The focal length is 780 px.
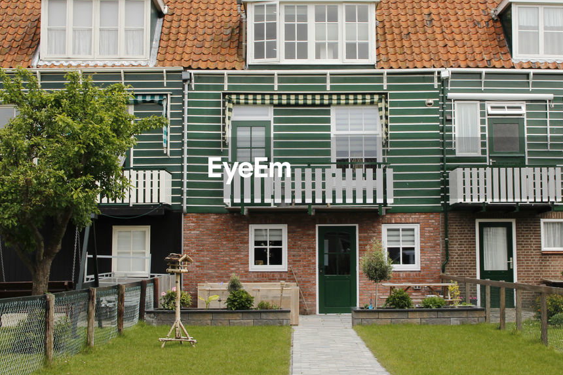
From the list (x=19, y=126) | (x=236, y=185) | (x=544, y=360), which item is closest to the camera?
(x=544, y=360)

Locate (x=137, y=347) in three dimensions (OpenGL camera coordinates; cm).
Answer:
(-236, -264, -1303)

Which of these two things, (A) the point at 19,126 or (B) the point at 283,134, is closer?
(A) the point at 19,126

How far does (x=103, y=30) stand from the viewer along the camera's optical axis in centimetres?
2047

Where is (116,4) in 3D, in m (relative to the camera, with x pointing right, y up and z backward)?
(-4.32, 4.78, -20.47)

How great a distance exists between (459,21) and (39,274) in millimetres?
13475

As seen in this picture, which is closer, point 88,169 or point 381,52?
point 88,169

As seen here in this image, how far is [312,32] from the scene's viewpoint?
20.2 meters

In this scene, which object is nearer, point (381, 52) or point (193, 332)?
point (193, 332)

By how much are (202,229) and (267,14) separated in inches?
229

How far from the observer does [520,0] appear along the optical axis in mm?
20106

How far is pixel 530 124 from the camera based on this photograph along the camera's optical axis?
19.9m

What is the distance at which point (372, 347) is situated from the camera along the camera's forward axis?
43.7ft

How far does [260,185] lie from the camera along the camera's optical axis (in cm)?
1917

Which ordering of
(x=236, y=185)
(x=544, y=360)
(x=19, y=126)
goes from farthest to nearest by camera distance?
(x=236, y=185), (x=19, y=126), (x=544, y=360)

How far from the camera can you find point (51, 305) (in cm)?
1088

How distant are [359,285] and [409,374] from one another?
9.49 metres

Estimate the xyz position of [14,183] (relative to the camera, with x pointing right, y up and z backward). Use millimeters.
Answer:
(-4330, 72, -12866)

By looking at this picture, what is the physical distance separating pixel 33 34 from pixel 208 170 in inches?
245

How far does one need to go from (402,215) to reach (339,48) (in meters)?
4.62

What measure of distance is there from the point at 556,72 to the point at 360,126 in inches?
208

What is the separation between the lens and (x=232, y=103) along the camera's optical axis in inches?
783

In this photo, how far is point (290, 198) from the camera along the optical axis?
18.9 metres
